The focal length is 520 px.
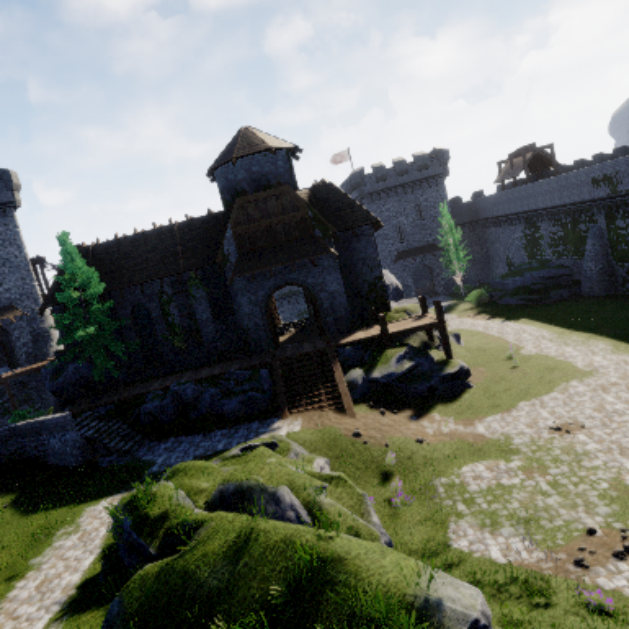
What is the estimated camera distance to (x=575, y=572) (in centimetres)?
1350

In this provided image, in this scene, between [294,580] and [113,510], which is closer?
[294,580]

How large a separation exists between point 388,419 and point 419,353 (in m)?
5.45

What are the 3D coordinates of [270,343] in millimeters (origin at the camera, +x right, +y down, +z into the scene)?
(-2685, 1718, 30216)

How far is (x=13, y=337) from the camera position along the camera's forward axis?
43590 millimetres

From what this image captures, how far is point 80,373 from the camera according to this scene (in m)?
29.1

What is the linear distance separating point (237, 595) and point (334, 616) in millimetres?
1943

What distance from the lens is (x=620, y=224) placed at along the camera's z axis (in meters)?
42.4

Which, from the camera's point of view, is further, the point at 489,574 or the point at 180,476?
the point at 180,476

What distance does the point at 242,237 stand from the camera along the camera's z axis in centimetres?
2972

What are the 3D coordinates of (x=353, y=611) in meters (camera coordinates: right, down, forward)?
(0.64, 5.13, 9.02)

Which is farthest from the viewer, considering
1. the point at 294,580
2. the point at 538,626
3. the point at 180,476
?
the point at 180,476

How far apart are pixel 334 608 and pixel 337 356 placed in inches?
773

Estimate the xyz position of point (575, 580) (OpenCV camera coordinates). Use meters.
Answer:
(6.24, 6.45, 13.20)

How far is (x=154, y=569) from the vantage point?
35.3 ft

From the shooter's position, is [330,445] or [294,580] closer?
[294,580]

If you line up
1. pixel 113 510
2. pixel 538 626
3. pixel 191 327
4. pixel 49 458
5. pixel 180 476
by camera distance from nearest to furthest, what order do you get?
1. pixel 538 626
2. pixel 113 510
3. pixel 180 476
4. pixel 49 458
5. pixel 191 327

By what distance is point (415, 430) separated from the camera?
2333cm

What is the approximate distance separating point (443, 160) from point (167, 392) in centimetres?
4855

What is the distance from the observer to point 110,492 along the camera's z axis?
20.0 m

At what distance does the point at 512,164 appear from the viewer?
190 ft

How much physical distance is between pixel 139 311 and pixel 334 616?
27295mm

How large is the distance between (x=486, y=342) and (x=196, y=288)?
20.0 meters
